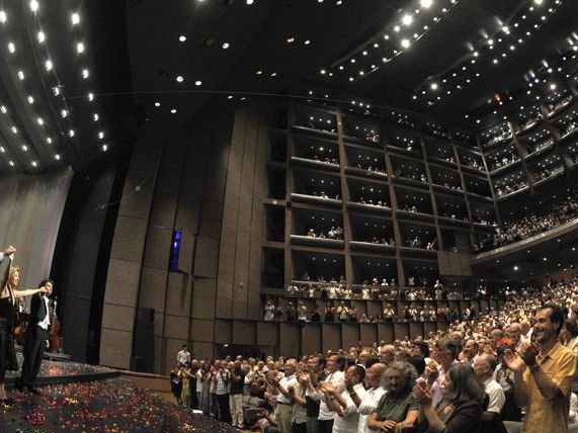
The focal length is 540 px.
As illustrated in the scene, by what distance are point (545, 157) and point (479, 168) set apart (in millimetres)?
3384

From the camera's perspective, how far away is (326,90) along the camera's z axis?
991 inches

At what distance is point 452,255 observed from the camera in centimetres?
2569

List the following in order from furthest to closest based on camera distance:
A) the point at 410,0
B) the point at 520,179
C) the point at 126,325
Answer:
the point at 520,179 > the point at 410,0 > the point at 126,325

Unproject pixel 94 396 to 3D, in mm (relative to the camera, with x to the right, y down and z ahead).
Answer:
(-2163, 2002, 5981)

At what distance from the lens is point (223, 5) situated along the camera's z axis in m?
12.1

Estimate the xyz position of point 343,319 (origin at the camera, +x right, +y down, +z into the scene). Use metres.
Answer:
(1.99, 3.74, 19.45)

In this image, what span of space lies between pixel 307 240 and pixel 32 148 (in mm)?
10979

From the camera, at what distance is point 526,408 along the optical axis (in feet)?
10.3

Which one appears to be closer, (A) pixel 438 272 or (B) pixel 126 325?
(B) pixel 126 325

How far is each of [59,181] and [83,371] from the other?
28.3ft

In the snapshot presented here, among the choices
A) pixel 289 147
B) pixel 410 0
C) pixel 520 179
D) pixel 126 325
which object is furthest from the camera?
pixel 520 179

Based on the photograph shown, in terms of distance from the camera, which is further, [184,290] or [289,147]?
[289,147]

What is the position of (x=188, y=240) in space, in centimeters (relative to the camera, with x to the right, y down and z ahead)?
(-321, 77, 1736)

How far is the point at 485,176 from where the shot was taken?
29614 mm

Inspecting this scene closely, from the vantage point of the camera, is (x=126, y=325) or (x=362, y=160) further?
(x=362, y=160)

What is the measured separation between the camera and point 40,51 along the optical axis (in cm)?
1090

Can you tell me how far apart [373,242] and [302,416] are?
1891cm

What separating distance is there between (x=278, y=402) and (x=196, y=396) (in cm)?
606

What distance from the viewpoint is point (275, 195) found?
22.6 metres

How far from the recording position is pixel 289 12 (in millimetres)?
14823

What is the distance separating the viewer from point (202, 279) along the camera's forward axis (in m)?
17.4

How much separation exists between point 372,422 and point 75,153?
13.6 meters
